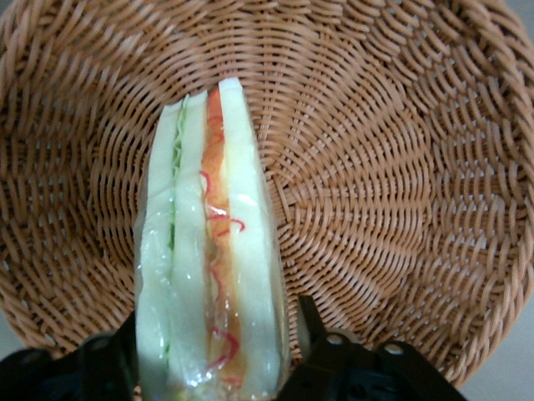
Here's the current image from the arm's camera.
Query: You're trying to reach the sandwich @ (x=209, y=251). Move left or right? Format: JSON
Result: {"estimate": "left"}
